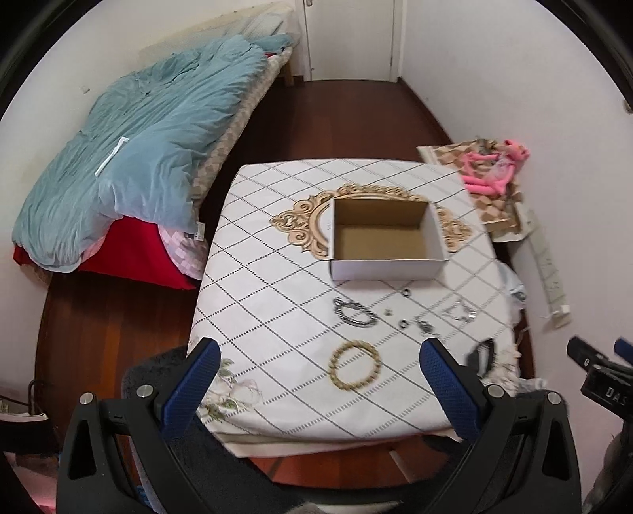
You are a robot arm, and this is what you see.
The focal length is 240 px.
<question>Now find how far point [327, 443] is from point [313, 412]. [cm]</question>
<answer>~6.9cm</answer>
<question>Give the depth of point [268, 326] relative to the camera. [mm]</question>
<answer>~369mm</answer>
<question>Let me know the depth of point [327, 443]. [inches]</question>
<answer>~12.0in</answer>
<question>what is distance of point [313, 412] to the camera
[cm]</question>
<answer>~30.3cm</answer>
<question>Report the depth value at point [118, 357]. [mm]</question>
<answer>~767mm</answer>
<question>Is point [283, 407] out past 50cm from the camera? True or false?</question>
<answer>false</answer>
